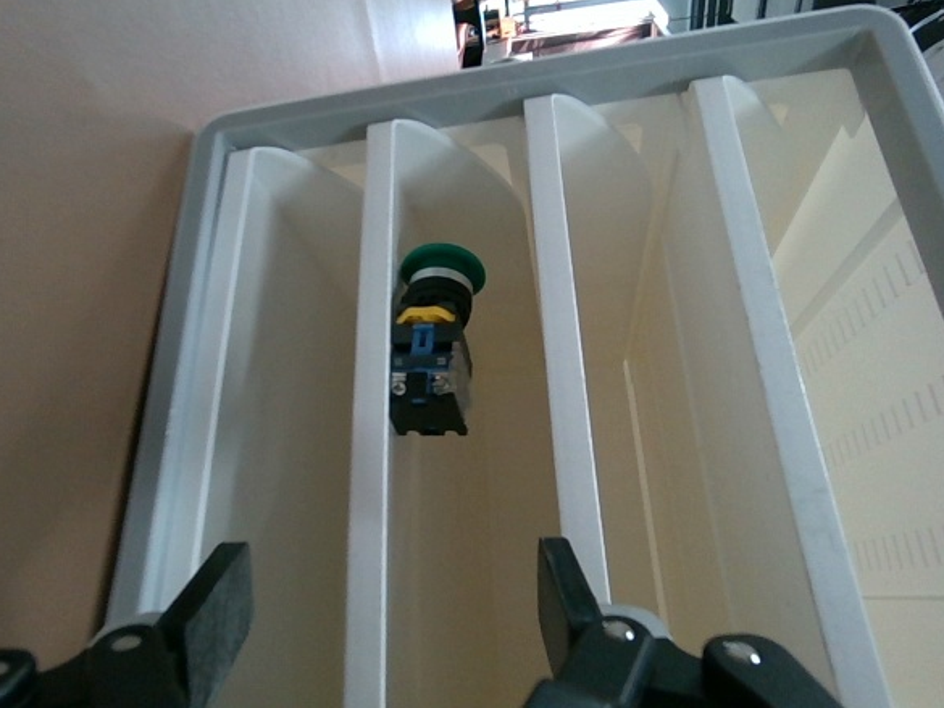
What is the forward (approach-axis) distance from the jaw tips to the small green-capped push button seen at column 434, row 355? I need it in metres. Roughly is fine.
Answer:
0.07m more.
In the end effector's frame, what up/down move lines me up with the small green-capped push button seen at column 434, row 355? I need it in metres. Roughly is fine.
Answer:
Move the gripper 0.05m up.
